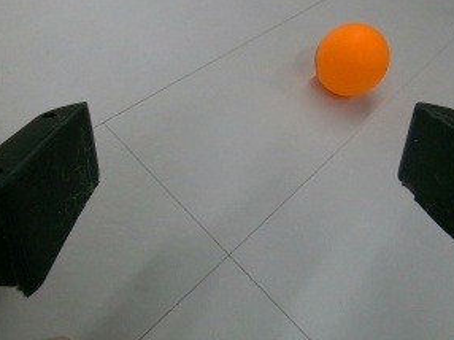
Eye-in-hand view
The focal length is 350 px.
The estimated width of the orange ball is 37 millimetres.
